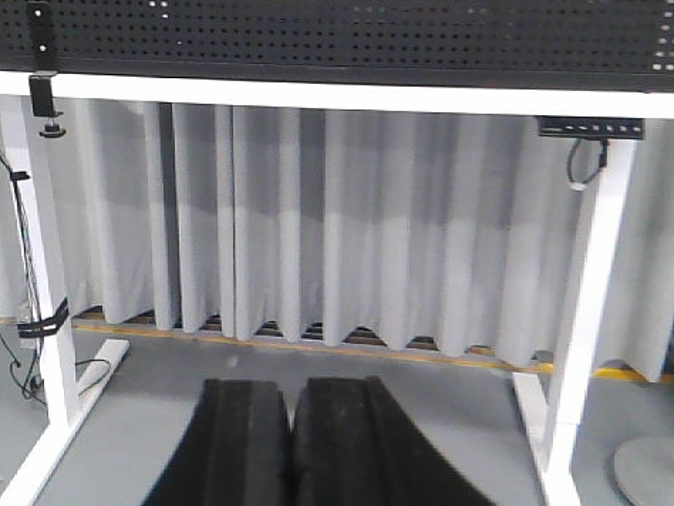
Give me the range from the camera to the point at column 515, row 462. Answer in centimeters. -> ~155.9 centimeters
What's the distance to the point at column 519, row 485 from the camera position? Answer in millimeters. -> ~1496 millimeters
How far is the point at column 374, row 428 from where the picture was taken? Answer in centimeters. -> ~9.8 centimeters
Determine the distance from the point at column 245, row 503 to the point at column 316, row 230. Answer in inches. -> ~67.7 inches
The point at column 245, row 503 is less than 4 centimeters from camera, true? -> no
